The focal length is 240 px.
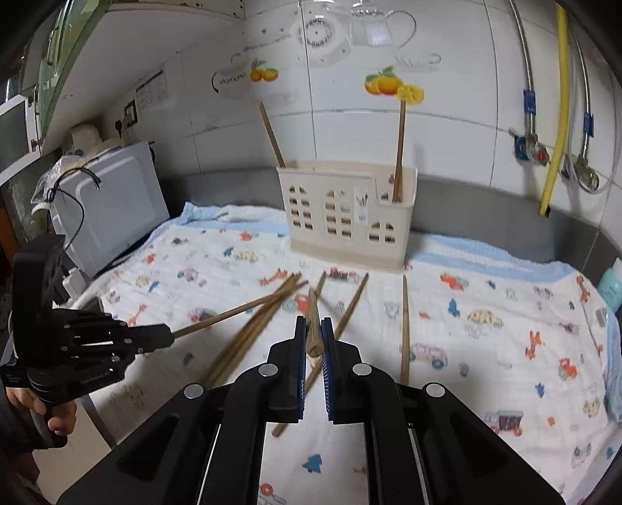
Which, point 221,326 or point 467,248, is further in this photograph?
point 467,248

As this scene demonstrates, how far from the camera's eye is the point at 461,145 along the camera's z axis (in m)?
0.308

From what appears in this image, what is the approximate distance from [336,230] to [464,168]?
10.19 inches

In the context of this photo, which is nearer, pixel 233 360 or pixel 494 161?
pixel 233 360

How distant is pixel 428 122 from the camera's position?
1.021 feet

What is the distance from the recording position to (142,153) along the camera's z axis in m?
0.455

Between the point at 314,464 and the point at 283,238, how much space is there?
371 millimetres

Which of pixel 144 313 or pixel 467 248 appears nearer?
pixel 144 313

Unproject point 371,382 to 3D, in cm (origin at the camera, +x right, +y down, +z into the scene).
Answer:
(2.0, 3.8, 6.9)

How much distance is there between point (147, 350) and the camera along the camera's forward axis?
0.167 m

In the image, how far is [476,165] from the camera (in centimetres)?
31.4

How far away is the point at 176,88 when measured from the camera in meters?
0.419

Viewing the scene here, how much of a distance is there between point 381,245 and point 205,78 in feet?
1.743

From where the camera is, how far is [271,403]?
0.212 ft

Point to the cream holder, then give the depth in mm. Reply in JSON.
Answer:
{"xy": [346, 218], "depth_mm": 319}

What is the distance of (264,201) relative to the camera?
502 mm

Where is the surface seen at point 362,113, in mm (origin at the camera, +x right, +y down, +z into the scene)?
(89, -261, 347)

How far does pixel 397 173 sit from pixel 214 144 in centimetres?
43.4
